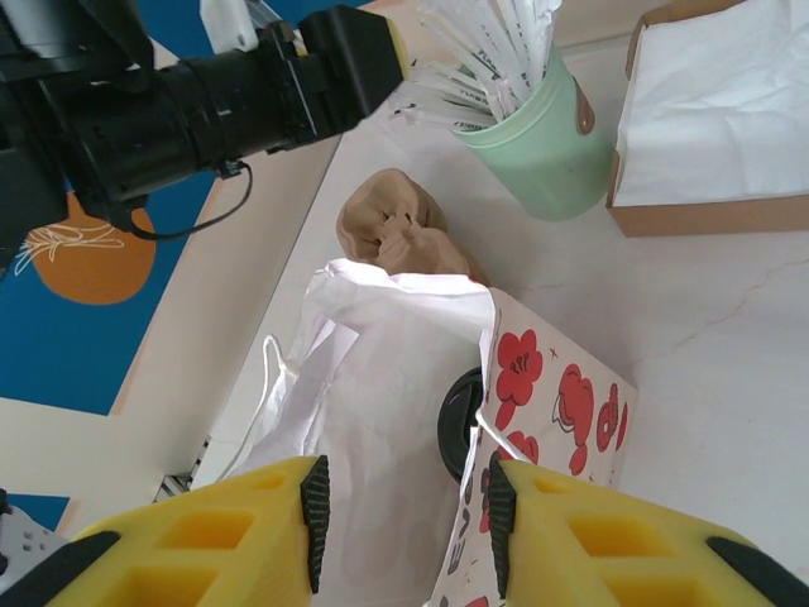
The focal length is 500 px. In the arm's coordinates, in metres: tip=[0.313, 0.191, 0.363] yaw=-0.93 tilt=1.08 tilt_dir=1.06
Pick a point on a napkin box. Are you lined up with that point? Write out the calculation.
Napkin box: at (785, 214)
Where the gripper would land if lowered straight down: (711, 535)
Error right in the image ≈ 0.102 m
Error up in the image ≈ 0.209 m
Image right, in the arm's axes = (cos(yaw), sin(yaw)) = (cos(-0.93), sin(-0.93)) = (0.598, -0.802)
Image up, in the arm's axes = (-sin(yaw), cos(yaw)) = (0.802, 0.598)
Move = error right × image right + error up × image up = 0.102 × (0.598, -0.802) + 0.209 × (0.802, 0.598) = (0.229, 0.043) m
Goal = tip + move = (0.313, 0.191) + (0.229, 0.043) = (0.542, 0.234) m
Length of the move = √(0.229² + 0.043²) = 0.233 m
Lined up (within 0.02 m)? 0.233 ≥ 0.02, so no
